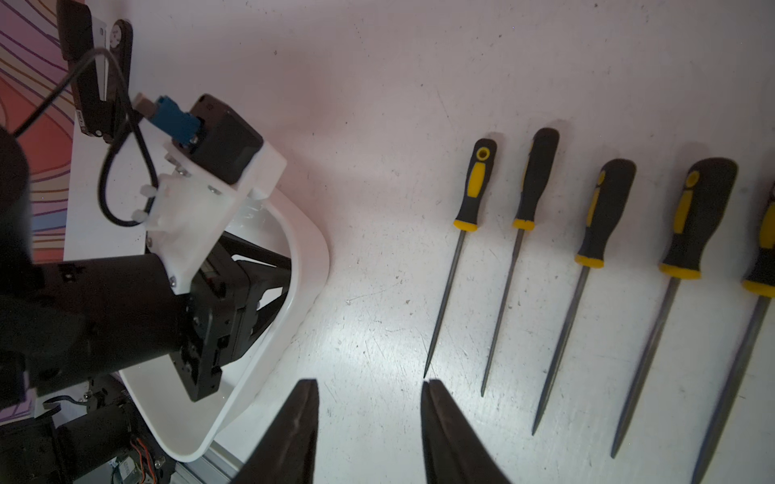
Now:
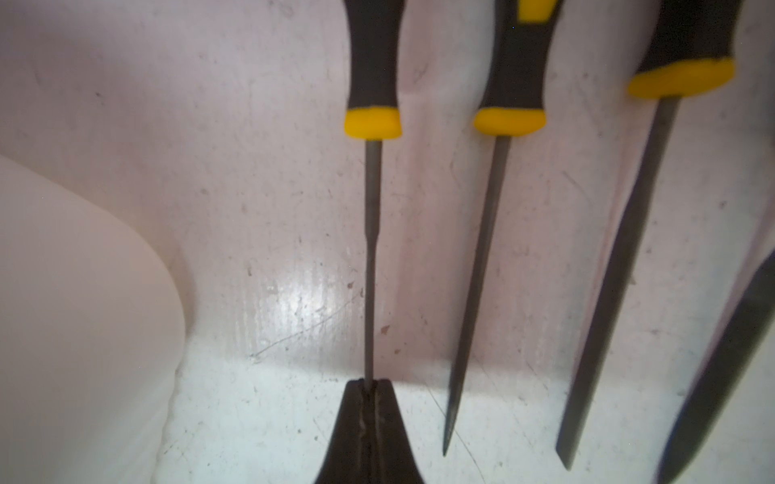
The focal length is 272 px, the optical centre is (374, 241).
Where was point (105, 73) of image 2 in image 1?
[331, 180]
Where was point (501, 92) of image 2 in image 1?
[461, 215]
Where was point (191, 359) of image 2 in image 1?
[321, 296]
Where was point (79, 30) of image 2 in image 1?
[327, 165]
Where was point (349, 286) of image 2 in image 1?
[396, 277]
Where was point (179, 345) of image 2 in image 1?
[322, 284]
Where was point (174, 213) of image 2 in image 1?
[337, 232]
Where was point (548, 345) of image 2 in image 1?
[480, 327]
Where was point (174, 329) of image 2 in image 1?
[324, 276]
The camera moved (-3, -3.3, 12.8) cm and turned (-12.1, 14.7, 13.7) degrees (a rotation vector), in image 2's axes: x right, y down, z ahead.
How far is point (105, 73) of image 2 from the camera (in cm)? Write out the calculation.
Match in image 1: (331, 180)
Lens distortion: small, but non-square pixels can throw off triangulation
Depth ≈ 8.8 cm
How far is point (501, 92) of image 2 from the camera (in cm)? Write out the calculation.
Match in image 1: (461, 215)
Lens distortion: small, but non-square pixels can throw off triangulation
Depth ≈ 6.8 cm
